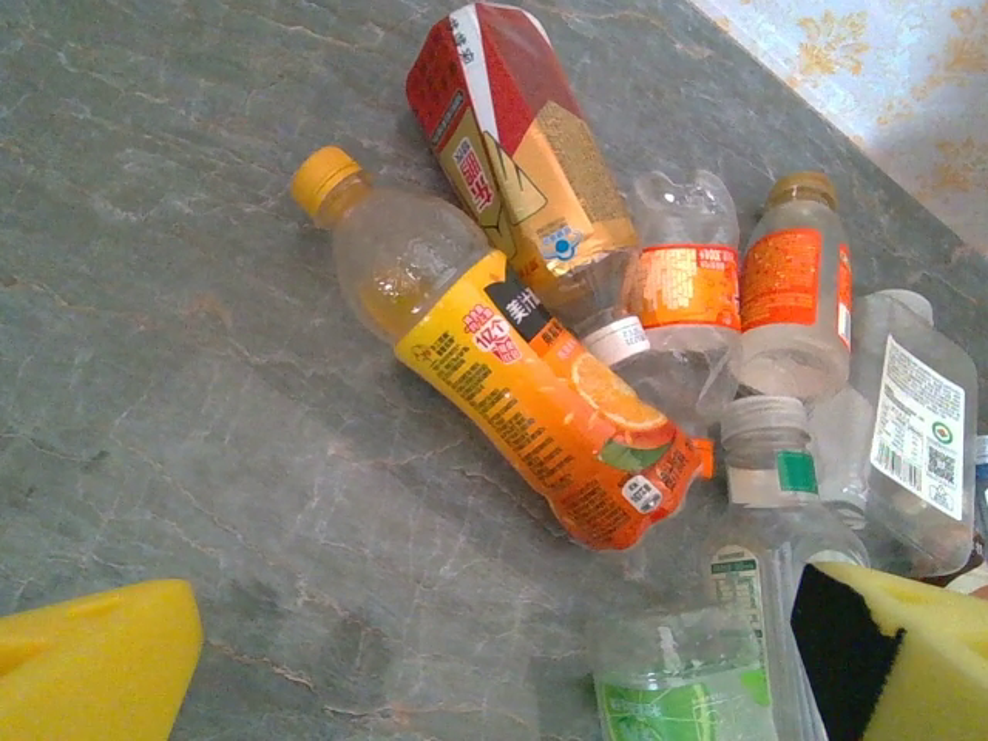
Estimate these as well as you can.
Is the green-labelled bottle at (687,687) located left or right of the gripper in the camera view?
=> right
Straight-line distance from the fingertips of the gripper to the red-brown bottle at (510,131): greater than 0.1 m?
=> Yep.
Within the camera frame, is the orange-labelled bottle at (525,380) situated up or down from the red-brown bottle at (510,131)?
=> down
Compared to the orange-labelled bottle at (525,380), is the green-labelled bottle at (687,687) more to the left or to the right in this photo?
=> right
